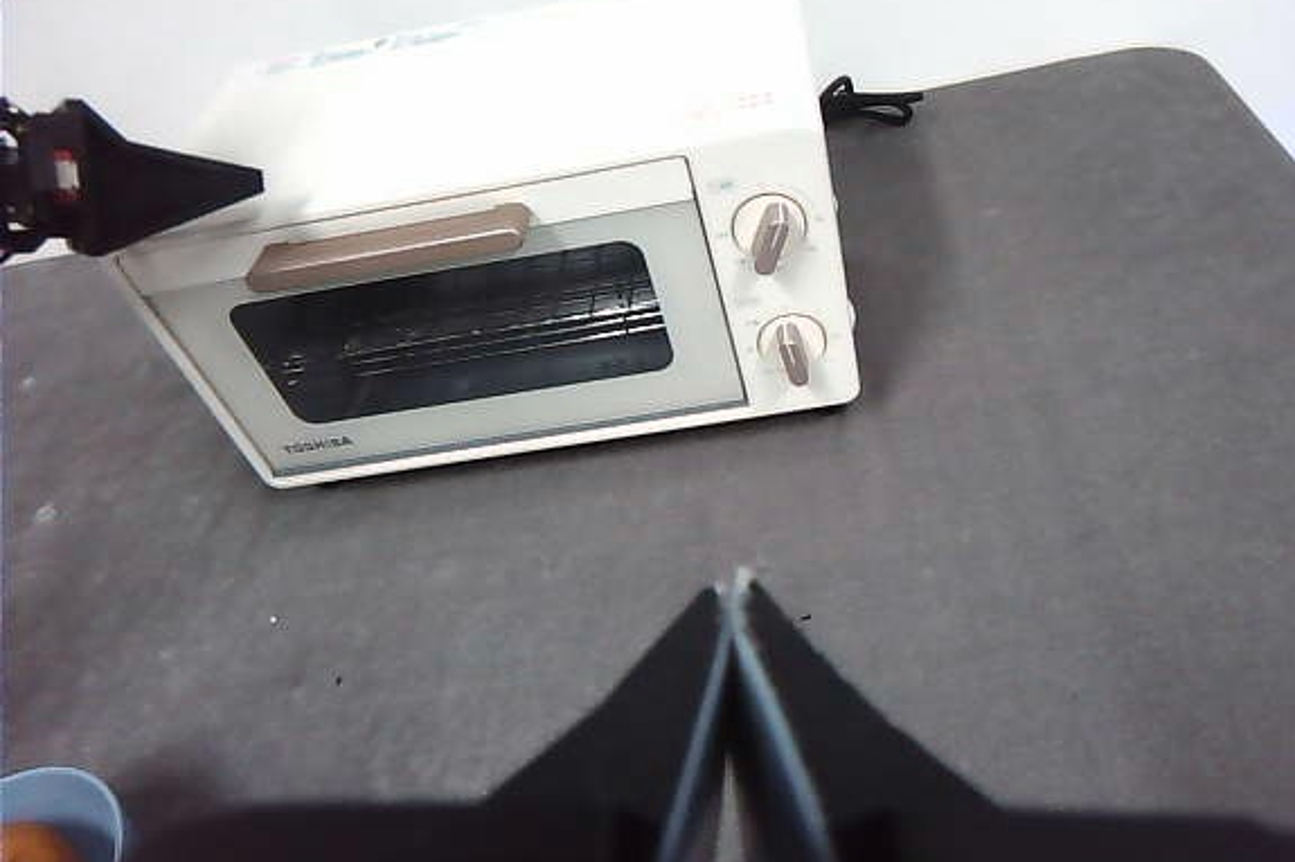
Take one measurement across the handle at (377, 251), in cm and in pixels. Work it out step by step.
True span: about 13.4 cm
Opposite edges: (247, 274), (527, 226)
Apparent span = sqrt((527 - 247)^2 + (274 - 226)^2) = 284 px
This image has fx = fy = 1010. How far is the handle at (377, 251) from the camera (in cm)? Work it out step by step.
Distance from the camera = focal length * true span / apparent span = 1010 * 13.4 / 284 = 47.7 cm
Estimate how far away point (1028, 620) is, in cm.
48.7
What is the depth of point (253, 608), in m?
0.578
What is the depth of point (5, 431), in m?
0.747
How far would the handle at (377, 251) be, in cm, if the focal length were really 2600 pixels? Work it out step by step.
Distance from the camera = focal length * true span / apparent span = 2600 * 13.4 / 284 = 122.7 cm
